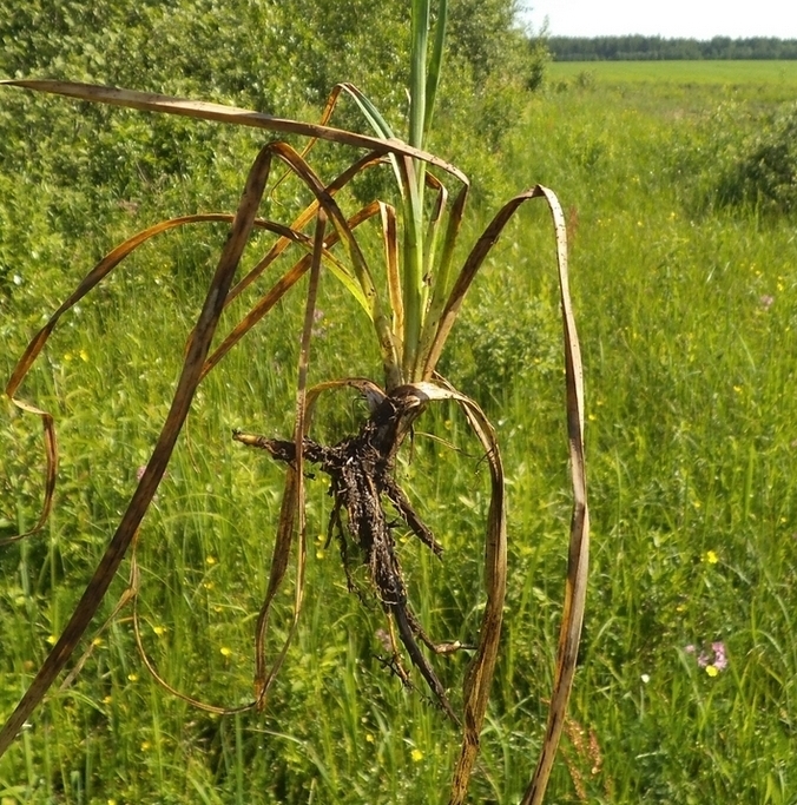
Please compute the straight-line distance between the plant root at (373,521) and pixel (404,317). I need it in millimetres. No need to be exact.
108mm.

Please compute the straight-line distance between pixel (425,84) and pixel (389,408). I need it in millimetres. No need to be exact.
163mm.

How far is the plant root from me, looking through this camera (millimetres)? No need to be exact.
561mm.

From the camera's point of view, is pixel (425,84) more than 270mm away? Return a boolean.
True

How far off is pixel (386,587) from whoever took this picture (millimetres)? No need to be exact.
566mm.

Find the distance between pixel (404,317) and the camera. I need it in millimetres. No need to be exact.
541mm.

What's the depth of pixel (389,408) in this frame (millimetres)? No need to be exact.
539mm.

